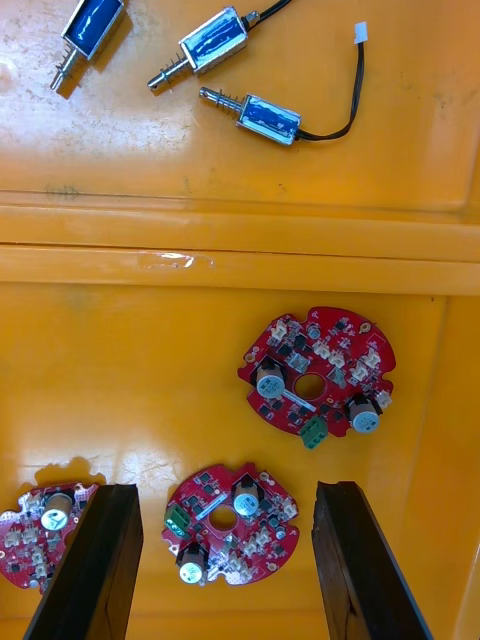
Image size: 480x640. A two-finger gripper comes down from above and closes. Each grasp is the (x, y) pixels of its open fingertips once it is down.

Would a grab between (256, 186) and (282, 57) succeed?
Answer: Yes

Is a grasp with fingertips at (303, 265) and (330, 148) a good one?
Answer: No

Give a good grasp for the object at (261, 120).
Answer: [[262, 163], [282, 84]]

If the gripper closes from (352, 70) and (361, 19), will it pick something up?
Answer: No

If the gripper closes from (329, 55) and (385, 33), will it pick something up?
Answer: Yes

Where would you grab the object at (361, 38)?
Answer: [[334, 50], [378, 40]]

